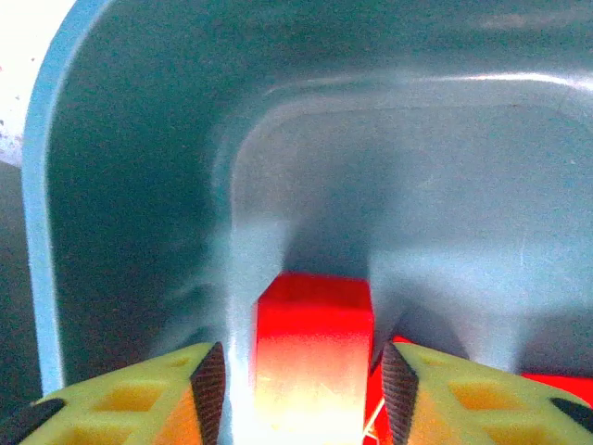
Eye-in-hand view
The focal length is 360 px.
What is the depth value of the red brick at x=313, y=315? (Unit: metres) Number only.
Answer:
0.095
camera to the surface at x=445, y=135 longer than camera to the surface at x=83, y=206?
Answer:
Yes
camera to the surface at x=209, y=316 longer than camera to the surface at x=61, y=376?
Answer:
Yes
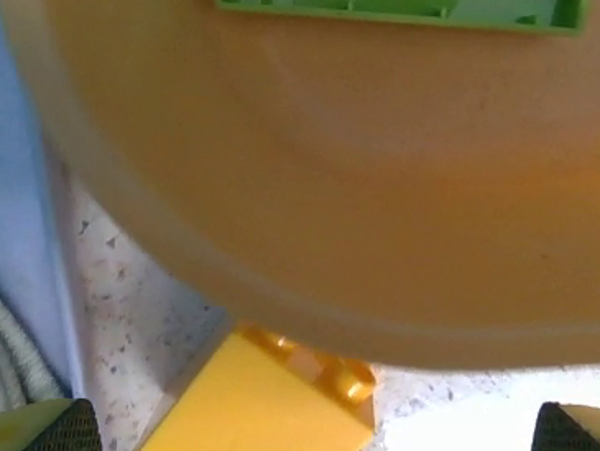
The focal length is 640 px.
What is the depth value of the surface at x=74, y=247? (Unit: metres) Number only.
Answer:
0.143
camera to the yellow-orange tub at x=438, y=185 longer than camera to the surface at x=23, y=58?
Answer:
Yes
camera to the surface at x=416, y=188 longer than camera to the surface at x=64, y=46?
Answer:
Yes
